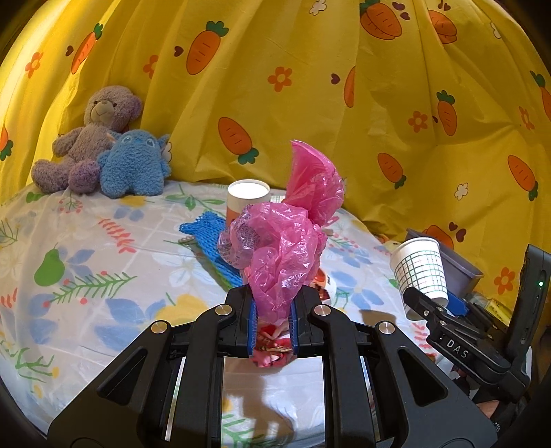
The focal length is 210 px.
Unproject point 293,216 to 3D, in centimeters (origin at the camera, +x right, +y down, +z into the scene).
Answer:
(1.1, -0.2, 10.9)

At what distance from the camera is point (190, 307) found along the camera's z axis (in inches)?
8.29

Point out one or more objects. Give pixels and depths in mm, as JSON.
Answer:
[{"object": "crumpled pink plastic bag", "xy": [279, 238], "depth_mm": 102}, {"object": "floral tablecloth", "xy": [103, 262], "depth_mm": 216}]

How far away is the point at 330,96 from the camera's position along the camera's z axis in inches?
18.70

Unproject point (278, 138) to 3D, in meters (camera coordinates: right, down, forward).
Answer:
(0.016, -0.236, 0.580)

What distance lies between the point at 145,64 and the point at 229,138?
38.3 centimetres

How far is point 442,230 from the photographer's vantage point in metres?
0.568

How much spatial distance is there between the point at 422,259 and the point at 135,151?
0.570 metres

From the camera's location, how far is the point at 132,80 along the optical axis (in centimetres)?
42.6

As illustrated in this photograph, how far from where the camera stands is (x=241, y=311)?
0.080 metres

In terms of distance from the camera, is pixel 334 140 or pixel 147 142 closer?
pixel 147 142

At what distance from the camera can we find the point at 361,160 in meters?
0.646

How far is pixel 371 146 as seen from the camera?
646 millimetres

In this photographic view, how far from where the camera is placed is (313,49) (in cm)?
42.4

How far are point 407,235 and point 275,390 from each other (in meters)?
0.466

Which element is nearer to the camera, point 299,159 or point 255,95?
point 299,159

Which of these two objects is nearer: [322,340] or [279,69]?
[322,340]

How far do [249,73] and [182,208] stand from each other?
0.422 metres
